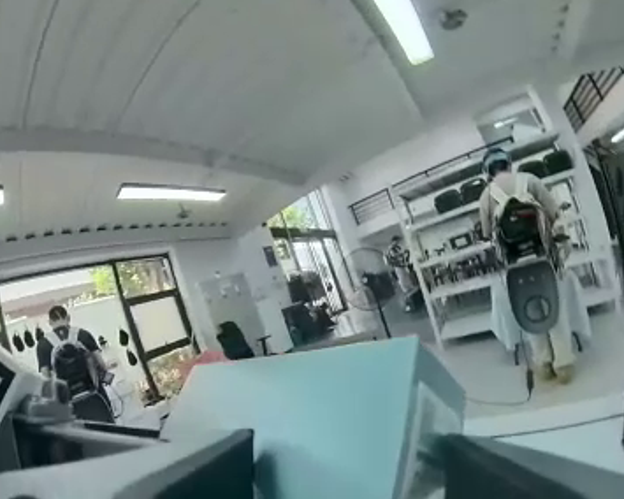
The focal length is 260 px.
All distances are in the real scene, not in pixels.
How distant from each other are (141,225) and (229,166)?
179.6cm

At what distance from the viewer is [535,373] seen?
1328mm

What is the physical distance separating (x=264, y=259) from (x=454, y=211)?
393.2 centimetres

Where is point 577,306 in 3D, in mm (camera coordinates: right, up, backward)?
(1833, -301, -1288)

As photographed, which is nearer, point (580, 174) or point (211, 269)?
point (580, 174)

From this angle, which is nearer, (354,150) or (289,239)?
(354,150)

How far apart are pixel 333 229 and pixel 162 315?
12.617 ft

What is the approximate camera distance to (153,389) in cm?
330.4

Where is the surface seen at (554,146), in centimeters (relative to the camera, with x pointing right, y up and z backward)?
(254.2, 127.6, -220.9)

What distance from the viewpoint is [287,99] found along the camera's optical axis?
8.102 feet

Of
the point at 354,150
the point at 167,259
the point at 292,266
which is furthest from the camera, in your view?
the point at 292,266

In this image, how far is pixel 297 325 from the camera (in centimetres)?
490.4

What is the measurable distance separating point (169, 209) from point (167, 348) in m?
2.069

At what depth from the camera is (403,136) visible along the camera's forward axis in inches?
129.24

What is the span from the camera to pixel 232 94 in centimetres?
219.1

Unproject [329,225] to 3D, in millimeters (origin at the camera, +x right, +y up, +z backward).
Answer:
(388, 544, -6102)

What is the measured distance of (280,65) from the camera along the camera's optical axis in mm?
2049

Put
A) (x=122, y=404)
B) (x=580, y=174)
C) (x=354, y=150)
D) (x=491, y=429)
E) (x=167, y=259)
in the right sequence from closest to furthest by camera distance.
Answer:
(x=491, y=429)
(x=580, y=174)
(x=122, y=404)
(x=354, y=150)
(x=167, y=259)

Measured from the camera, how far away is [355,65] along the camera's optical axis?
2238 mm

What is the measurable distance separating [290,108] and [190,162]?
110.9 cm

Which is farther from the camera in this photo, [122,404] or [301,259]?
[301,259]

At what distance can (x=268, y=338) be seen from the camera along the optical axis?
4.317 meters

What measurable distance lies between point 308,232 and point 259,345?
8.647ft
